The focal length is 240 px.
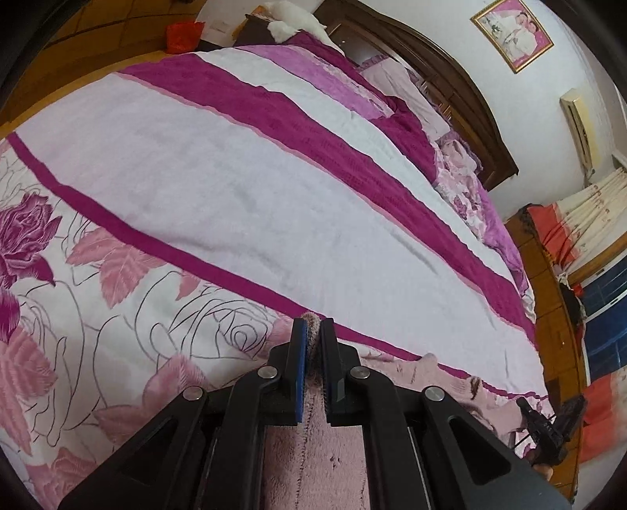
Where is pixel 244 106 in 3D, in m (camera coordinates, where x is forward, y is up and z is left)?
(0.292, 0.232, 0.103)

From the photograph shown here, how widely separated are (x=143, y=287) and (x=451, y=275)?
454 mm

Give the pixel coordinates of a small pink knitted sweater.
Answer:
(313, 443)

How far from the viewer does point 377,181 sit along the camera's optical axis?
0.407 metres

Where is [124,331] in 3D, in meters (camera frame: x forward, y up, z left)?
(0.105, -0.040, 0.110)

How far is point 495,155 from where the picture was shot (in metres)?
1.428

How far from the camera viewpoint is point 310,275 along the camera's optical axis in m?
0.209

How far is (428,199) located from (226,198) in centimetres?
51.2

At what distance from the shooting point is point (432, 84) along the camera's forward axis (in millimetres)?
1199

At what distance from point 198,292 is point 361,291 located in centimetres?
15.4

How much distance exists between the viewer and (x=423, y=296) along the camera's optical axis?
0.304m

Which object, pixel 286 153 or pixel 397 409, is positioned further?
pixel 286 153

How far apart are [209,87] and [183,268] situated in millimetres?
315

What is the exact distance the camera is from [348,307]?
0.216 metres

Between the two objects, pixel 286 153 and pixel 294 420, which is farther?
pixel 286 153

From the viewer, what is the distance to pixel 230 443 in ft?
0.151

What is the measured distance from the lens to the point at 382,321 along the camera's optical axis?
233mm

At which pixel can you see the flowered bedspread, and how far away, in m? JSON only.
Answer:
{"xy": [117, 314], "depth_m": 0.106}

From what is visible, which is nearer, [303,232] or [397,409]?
[397,409]
